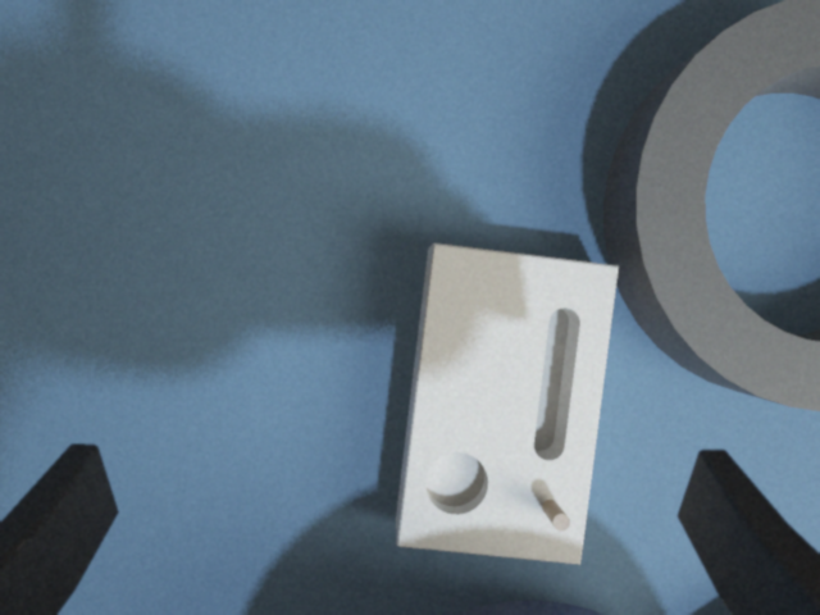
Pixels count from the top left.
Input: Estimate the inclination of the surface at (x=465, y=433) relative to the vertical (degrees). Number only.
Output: 90
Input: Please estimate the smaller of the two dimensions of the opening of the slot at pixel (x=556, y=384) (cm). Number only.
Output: 1
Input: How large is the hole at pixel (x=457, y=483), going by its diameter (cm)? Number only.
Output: 2
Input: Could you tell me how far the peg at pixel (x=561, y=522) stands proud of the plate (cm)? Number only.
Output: 1
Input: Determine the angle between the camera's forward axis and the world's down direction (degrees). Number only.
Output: 3
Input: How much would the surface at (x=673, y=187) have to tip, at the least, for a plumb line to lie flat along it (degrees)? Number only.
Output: 90
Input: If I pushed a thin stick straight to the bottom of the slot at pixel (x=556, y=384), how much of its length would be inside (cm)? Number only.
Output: 1
